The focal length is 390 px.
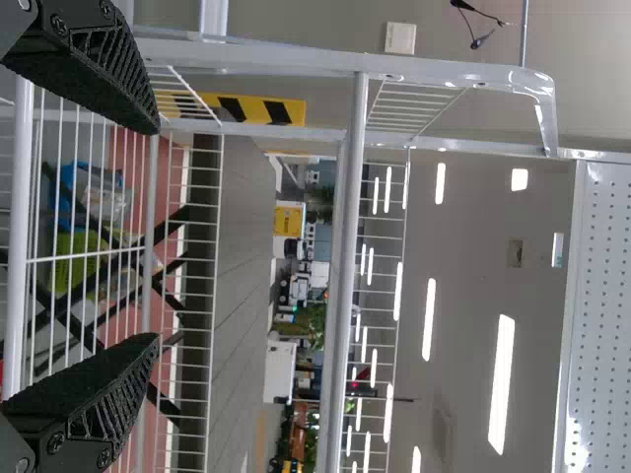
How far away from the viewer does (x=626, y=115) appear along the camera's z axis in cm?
151.7

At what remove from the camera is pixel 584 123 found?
1.52 metres

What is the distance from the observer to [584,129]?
152.4cm

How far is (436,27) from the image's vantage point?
153.4cm
